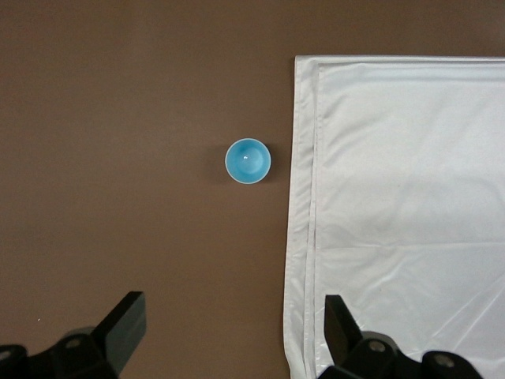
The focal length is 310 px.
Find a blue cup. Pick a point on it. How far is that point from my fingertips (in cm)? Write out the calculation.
Where the fingertips would meet: pixel (235, 308), depth ≈ 16.4 cm
Blue cup: pixel (248, 160), depth ≈ 59.7 cm
Forward = object depth - fingertip depth = 59.7 - 16.4 = 43.3 cm
Right of the fingertips ≈ -0.1 cm
Down from the fingertips ≈ -12.5 cm
Total distance = √(forward² + right² + down²) = √(43.3² + (-0.1)² + (-12.5)²) = 45.1 cm
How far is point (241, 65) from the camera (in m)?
0.579
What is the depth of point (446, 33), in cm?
56.2
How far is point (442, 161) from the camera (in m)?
0.587
